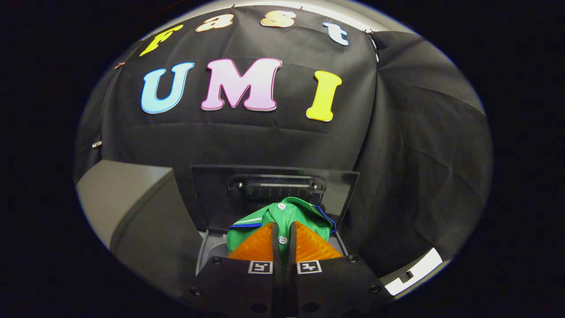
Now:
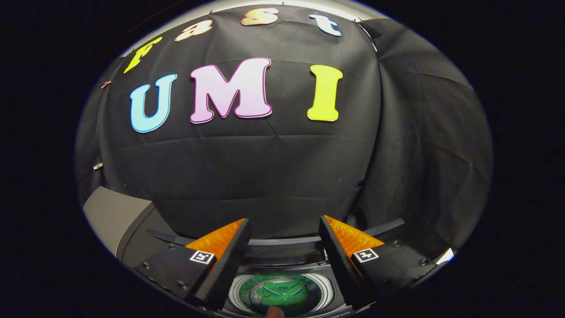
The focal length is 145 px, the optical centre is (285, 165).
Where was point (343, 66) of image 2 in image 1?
[343, 74]
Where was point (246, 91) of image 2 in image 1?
[257, 86]
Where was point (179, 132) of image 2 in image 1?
[188, 116]
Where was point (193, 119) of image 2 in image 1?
[204, 106]
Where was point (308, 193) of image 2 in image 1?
hidden
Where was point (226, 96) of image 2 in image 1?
[238, 88]
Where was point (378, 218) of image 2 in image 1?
[361, 213]
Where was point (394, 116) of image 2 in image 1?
[383, 122]
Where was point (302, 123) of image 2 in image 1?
[301, 120]
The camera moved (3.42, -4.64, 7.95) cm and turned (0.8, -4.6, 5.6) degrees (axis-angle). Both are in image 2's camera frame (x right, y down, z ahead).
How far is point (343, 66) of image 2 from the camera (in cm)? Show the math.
Same point in image 1: (343, 74)
Lens distortion: too large to triangulate
Estimated depth ~ 51.7 cm
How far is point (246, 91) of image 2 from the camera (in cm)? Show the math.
Same point in image 1: (257, 86)
Lens distortion: too large to triangulate
Estimated depth ~ 51.2 cm
